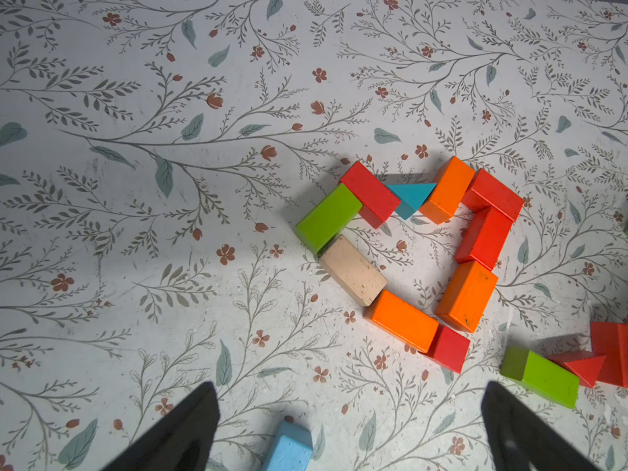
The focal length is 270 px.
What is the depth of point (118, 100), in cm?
26.0
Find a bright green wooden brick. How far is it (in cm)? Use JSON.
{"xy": [326, 220], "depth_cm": 24.6}
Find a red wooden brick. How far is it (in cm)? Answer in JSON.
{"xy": [379, 202], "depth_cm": 26.1}
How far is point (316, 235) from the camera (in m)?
0.241
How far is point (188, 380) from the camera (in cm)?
22.6
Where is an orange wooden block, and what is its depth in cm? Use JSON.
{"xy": [473, 281], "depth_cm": 26.3}
